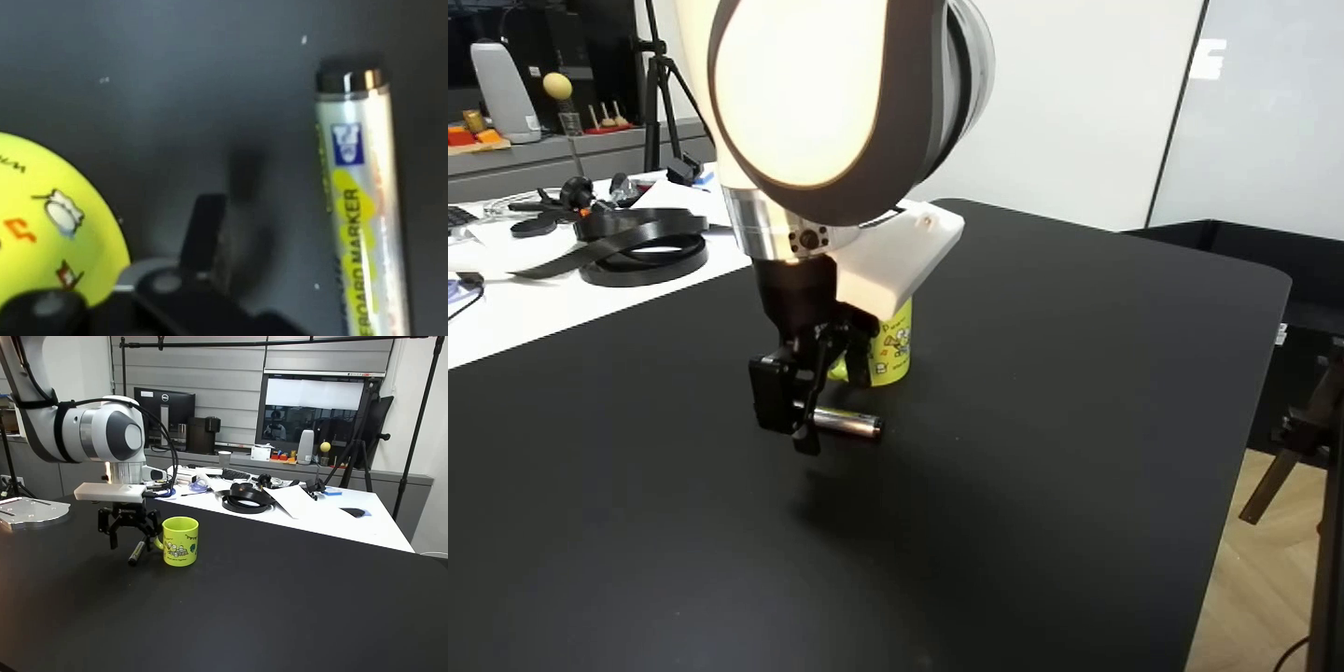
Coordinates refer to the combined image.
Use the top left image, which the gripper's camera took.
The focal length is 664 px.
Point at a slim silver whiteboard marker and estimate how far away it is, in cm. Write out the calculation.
Position in the image: (368, 202)
Edge pixels: (330, 216), (400, 210)
Apparent size = √((400 - 330)² + (216 - 210)²) = 70 px
Physical size ≈ 1.8 cm
Depth = focal length · physical size / apparent size = 664 · 1.8 / 70 = 17.1 cm
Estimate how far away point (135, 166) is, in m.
0.182
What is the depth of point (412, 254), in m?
0.185
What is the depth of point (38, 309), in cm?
10.5
